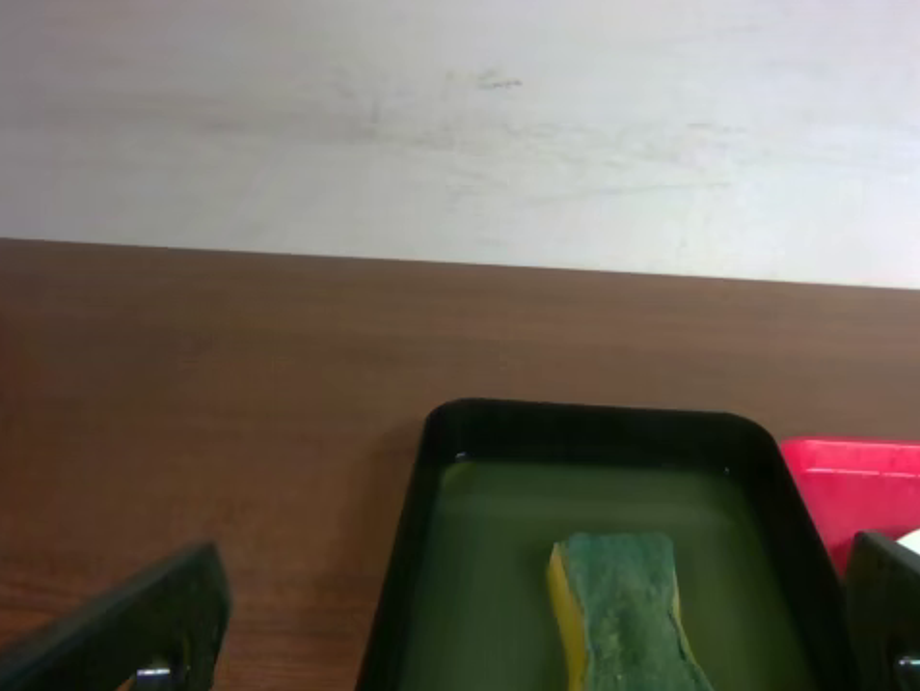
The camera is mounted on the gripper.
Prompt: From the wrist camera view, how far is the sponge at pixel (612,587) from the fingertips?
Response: roughly 18.2 cm

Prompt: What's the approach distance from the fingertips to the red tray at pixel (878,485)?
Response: About 22.5 cm, forward only.

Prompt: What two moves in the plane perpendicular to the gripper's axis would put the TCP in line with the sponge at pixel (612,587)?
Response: The in-plane displacement from the gripper axis to the sponge at pixel (612,587) amounts to 3.1 cm to the right and 13.3 cm down.

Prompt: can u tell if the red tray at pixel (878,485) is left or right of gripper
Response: Should be right.

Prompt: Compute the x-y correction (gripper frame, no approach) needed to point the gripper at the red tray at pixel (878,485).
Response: Move the gripper 20.1 cm to the right and 16.3 cm down.

